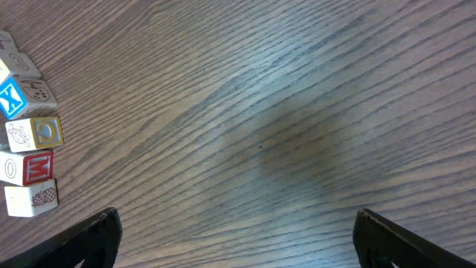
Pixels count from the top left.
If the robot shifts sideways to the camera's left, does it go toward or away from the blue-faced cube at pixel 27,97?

Toward.

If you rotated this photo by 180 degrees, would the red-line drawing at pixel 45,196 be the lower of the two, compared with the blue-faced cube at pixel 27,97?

No.

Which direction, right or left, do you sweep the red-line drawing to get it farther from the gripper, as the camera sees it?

Left.

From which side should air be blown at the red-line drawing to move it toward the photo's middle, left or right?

Left.

